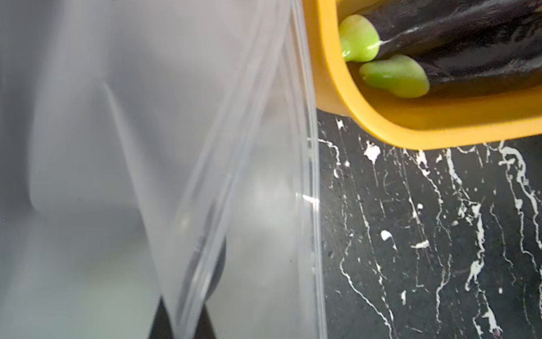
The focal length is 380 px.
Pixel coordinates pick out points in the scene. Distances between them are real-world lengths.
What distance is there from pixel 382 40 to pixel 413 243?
0.137 meters

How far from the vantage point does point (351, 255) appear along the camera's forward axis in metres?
0.269

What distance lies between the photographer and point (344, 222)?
0.263 meters

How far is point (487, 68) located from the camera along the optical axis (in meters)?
0.239

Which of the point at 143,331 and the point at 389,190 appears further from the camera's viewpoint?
the point at 389,190

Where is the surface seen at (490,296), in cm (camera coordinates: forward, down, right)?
(33.3, 7.8, 14.7)

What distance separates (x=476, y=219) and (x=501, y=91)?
10.0 centimetres

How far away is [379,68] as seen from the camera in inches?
8.45

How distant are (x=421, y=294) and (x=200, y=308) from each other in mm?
243

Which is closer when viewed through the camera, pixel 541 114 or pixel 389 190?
pixel 541 114

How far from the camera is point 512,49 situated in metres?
0.244

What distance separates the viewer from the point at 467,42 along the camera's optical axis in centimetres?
24.1

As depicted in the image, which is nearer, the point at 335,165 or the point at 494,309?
the point at 335,165

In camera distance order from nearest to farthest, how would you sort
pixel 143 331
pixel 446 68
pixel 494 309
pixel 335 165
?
1. pixel 143 331
2. pixel 446 68
3. pixel 335 165
4. pixel 494 309

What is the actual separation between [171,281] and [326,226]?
168 mm

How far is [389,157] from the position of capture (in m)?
0.272

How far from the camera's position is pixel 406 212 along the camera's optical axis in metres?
0.285

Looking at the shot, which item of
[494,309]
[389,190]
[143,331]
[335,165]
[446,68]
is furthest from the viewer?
[494,309]

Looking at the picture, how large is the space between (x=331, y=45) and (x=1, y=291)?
18.2cm

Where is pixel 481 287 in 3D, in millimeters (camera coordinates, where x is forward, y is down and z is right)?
(327, 72, 140)

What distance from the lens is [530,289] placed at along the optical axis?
0.352m

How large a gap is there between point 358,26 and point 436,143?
0.228ft

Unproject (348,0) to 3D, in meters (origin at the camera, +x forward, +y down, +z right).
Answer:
(0.231, -0.095, 0.045)
